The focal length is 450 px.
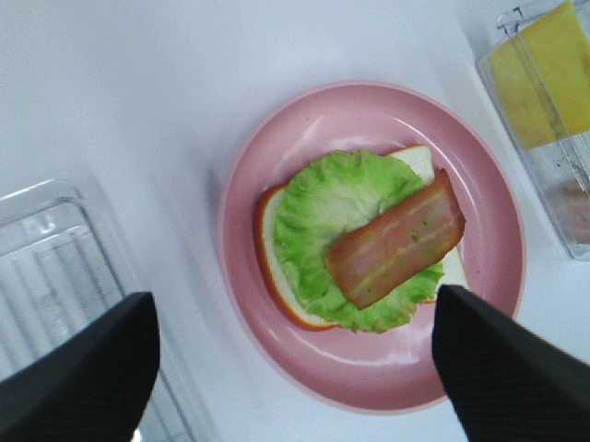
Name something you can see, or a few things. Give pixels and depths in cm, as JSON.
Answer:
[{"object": "lettuce", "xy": [318, 221], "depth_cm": 28.3}]

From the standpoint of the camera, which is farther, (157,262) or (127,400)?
(157,262)

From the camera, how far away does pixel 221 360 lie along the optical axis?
28.2 cm

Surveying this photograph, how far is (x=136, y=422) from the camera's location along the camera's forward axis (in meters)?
0.106

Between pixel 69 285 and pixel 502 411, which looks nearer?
pixel 502 411

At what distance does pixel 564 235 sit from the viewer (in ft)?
1.177

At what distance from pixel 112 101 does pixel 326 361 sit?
0.697 ft

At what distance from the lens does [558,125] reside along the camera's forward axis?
12.51 inches

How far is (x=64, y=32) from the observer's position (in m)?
0.285

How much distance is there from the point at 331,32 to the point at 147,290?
221mm

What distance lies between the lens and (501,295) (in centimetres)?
31.4

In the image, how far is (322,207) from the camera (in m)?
0.285

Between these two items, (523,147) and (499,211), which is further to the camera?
(523,147)

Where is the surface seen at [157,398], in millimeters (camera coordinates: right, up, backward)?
(-80, -116, -269)

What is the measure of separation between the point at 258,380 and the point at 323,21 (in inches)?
9.97

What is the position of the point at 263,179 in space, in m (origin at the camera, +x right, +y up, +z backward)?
(-0.020, 0.014, -0.295)

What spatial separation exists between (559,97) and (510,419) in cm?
28.6

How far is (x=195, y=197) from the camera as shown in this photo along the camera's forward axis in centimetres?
29.2
